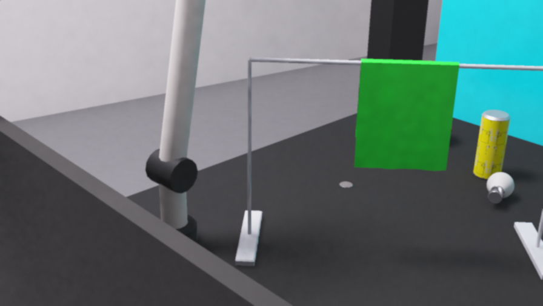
Camera-wise, the can at (491, 143) or point (180, 215), which is closer?
=> point (180, 215)
What's the depth of point (478, 170) in this frame?
=> about 134cm
Say whether the bulb at (499, 187) is located less than 200cm from the camera that shot this.
=> yes
Is distance camera to point (253, 219) smaller than 200cm?
=> yes
Which one is farther, camera-wise: point (89, 187) or point (198, 176)?
=> point (198, 176)
distance camera point (500, 113)
=> about 131cm
How much distance separates the camera from point (497, 175)?
=> about 126cm
